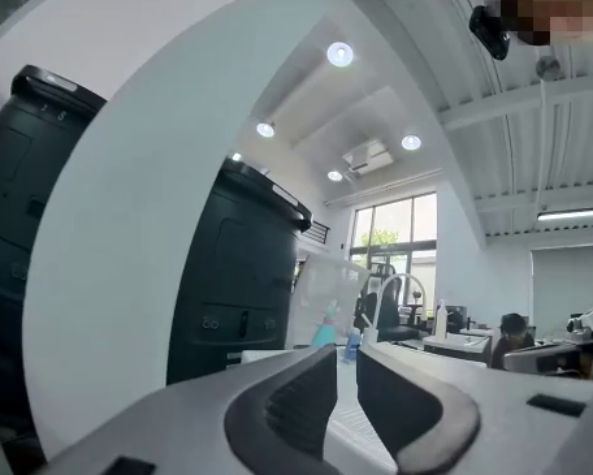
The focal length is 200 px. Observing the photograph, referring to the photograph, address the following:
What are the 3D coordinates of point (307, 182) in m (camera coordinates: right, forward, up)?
(0.348, 6.808, 1.912)

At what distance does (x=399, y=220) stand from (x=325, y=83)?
426.7cm

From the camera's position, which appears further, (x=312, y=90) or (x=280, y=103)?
(x=280, y=103)

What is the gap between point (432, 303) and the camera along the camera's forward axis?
4006mm

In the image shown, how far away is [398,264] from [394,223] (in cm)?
135.3

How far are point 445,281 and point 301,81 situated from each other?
6112 millimetres

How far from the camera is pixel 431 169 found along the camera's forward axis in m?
4.217

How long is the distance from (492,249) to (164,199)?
544.4 cm

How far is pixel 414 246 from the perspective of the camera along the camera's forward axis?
485.1cm

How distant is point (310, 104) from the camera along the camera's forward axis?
463.5 centimetres

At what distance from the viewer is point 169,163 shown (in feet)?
0.854

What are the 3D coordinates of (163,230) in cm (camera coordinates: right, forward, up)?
(-17.8, 25.0, 1.0)

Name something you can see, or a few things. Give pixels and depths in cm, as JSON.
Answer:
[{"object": "bottle", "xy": [324, 333], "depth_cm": 50.5}]

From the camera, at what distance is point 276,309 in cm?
72.9

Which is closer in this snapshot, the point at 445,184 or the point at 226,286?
the point at 226,286

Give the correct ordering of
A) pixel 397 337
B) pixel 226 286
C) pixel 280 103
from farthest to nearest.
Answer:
1. pixel 280 103
2. pixel 397 337
3. pixel 226 286

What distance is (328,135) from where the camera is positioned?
17.664 feet

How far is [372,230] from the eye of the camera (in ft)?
20.082
